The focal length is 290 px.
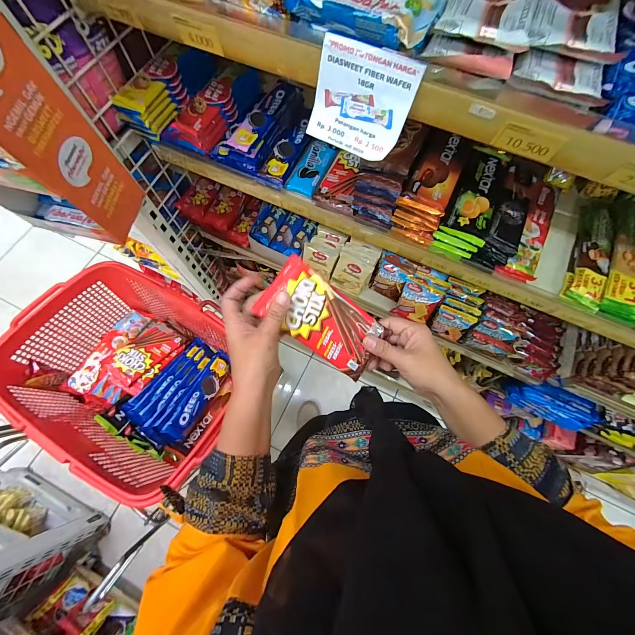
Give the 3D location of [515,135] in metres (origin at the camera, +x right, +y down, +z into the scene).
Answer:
(0.184, -0.169, 0.269)

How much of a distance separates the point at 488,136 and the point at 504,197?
0.194 meters

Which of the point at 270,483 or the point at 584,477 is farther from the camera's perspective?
the point at 584,477

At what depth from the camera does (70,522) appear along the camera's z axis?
1.017m

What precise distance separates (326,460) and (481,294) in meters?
0.515

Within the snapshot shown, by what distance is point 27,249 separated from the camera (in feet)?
5.401

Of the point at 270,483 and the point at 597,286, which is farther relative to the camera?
the point at 597,286

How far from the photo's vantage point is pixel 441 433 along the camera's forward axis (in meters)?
0.344

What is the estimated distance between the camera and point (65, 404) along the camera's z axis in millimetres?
562

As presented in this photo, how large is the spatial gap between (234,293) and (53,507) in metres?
1.349

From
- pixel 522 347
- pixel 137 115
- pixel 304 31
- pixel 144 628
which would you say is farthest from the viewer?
pixel 522 347

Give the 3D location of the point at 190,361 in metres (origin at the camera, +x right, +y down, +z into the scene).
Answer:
(-0.265, 0.093, 0.605)

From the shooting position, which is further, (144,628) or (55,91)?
(55,91)

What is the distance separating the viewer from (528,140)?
0.876 ft

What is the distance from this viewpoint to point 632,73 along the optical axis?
0.254 meters

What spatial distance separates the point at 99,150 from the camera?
396 millimetres

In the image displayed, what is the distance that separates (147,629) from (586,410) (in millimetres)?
894

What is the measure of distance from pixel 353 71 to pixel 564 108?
0.610 feet

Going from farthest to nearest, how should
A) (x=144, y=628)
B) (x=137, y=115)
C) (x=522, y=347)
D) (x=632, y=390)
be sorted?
1. (x=522, y=347)
2. (x=632, y=390)
3. (x=137, y=115)
4. (x=144, y=628)

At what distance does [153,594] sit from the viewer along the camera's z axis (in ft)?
0.818

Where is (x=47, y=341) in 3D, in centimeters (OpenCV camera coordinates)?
(-51.5, 4.6, 55.1)

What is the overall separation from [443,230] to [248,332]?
12.49 inches

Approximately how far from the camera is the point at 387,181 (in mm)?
394
